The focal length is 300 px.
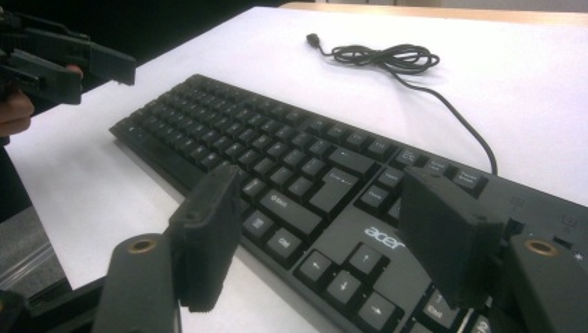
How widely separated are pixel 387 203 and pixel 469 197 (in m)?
0.11

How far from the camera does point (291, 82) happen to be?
14.29 inches

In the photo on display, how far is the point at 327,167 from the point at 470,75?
0.630 ft

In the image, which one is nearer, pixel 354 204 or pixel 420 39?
pixel 354 204

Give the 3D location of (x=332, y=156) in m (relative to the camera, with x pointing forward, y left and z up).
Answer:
(0.220, -0.028, 0.008)

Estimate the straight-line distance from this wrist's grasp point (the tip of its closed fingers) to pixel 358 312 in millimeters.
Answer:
74

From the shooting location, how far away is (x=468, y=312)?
13.3cm

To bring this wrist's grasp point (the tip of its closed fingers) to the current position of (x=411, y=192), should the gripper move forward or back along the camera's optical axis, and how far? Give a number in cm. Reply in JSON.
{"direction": "back", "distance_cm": 2.1}

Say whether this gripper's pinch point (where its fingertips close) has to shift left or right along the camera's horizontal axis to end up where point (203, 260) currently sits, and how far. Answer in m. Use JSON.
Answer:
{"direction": "left", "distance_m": 0.029}

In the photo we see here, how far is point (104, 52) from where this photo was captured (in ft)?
0.84

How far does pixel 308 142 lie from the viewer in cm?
23.9

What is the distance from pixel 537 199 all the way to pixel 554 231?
2.0 cm

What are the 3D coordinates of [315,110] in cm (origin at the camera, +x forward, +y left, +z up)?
(31.0, -2.3, 5.8)

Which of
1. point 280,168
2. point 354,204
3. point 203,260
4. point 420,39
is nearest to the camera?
point 203,260

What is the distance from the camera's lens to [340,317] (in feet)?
0.48

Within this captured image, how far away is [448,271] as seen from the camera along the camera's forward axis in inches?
2.93

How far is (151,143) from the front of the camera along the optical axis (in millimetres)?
293

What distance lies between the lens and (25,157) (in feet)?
1.18

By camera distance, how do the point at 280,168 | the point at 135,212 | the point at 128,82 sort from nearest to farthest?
1. the point at 280,168
2. the point at 135,212
3. the point at 128,82

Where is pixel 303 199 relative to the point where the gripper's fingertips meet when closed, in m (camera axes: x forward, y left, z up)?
(0.088, 0.003, -0.015)

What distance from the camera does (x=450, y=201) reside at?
0.07 meters

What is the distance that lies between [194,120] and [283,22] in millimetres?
310

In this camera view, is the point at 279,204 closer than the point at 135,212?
Yes

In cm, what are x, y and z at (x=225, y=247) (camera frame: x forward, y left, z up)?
(7.9, 1.8, -2.1)

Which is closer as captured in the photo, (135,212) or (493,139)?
(493,139)

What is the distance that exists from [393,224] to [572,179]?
121 mm

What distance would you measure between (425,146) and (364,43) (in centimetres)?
22.0
